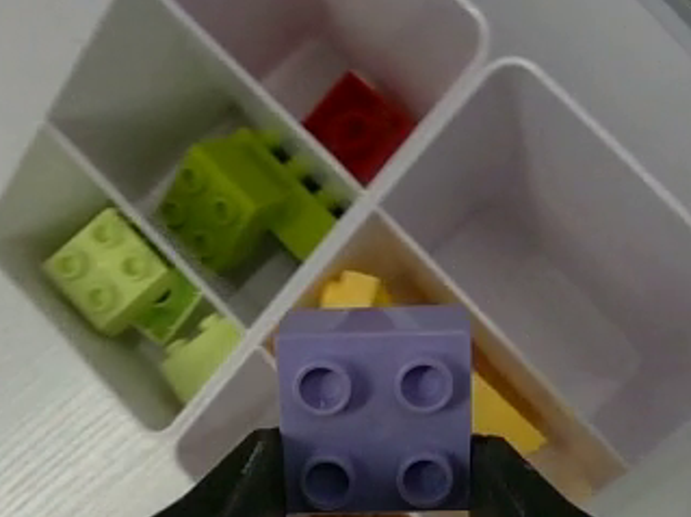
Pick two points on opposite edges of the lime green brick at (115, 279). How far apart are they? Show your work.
Actual span ≈ 3.5 cm
Edge pixels: (76, 236), (144, 311)
Span in the image = √((144 − 76)² + (311 − 236)²) = 101 px
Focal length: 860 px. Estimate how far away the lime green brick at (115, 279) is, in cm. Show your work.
Depth = focal length × actual span / span in the image = 860 × 3.5 / 101 = 29.8 cm
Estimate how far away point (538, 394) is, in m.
0.242
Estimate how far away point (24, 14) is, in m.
0.355
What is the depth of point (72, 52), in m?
0.352
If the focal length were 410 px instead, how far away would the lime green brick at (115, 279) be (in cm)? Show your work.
Depth = focal length × actual span / span in the image = 410 × 3.5 / 101 = 14.2 cm
